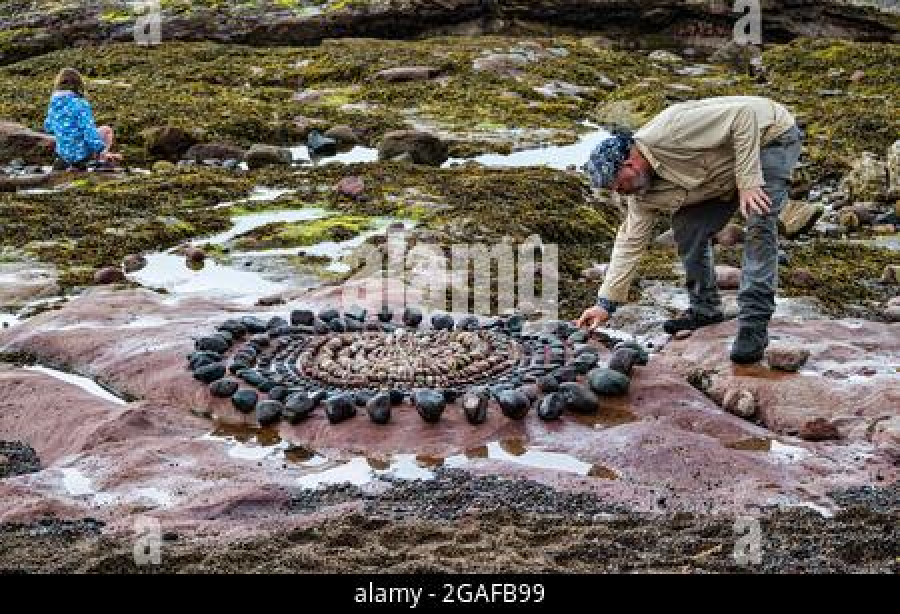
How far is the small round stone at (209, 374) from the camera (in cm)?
708.6
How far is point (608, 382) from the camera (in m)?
6.816
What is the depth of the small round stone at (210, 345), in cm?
752.0
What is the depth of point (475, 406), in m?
6.430
